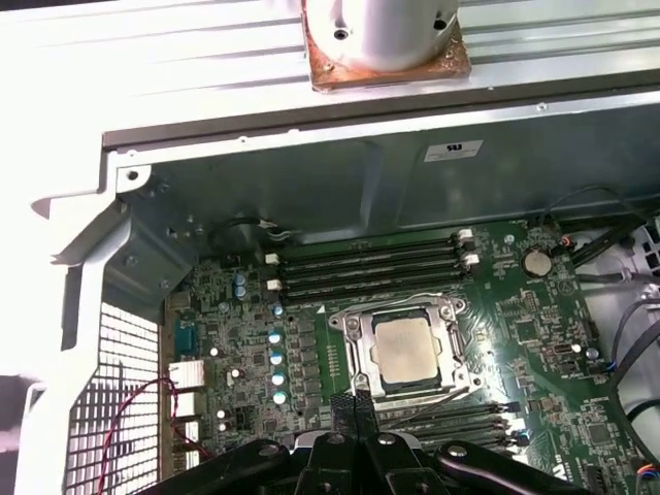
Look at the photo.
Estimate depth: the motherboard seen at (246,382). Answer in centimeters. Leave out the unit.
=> 29.1
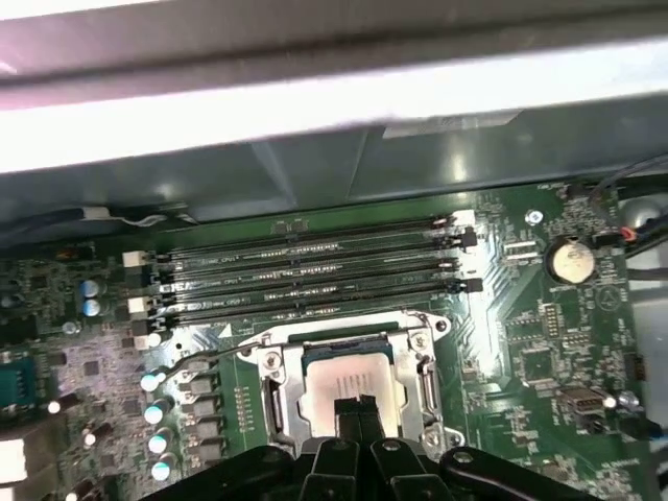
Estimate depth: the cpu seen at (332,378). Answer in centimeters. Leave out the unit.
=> 19.1
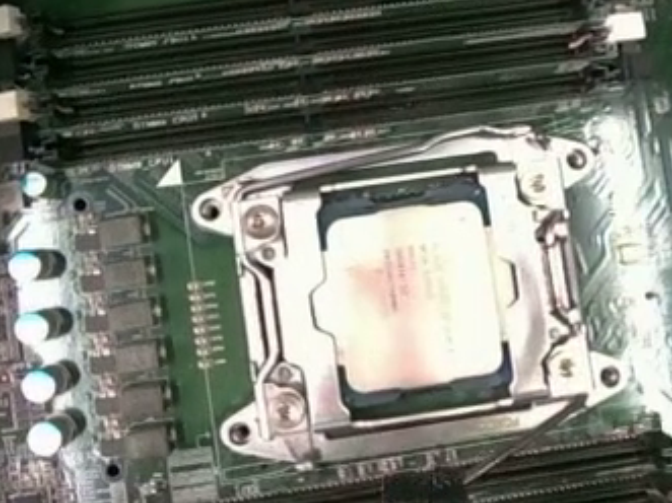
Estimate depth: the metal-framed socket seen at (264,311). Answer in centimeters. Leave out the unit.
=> 20.1
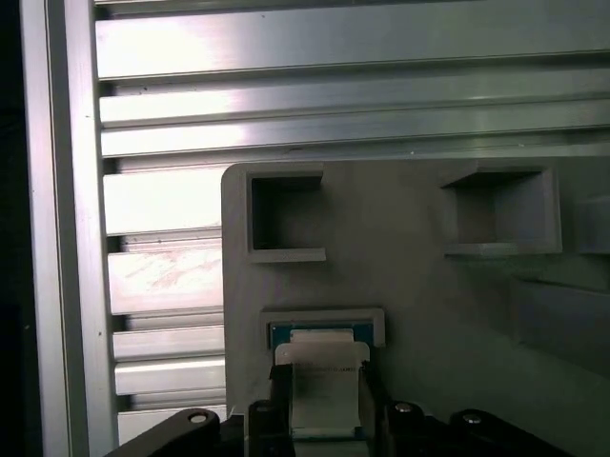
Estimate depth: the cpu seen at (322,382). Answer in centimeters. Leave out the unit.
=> 16.6
